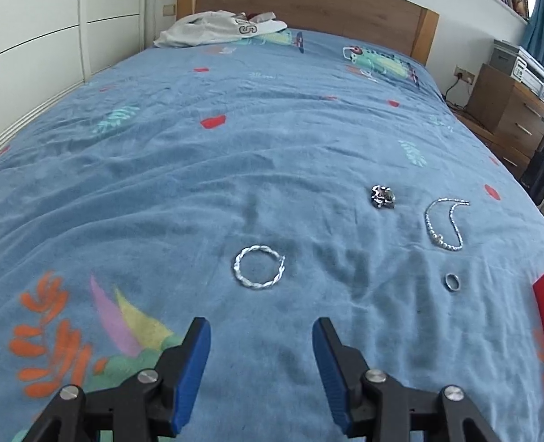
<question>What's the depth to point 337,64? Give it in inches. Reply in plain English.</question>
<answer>It's about 37.9 in away.</answer>
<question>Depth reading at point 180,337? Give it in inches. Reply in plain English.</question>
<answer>About 6.8 in.</answer>
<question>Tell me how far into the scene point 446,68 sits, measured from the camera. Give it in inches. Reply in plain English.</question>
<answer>It's about 54.1 in away.</answer>
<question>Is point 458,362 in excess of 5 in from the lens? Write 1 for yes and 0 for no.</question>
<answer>1</answer>
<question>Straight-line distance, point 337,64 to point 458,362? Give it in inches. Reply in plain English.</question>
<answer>Estimated: 43.1 in.</answer>
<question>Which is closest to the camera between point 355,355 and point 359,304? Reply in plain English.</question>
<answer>Point 355,355 is closer to the camera.</answer>
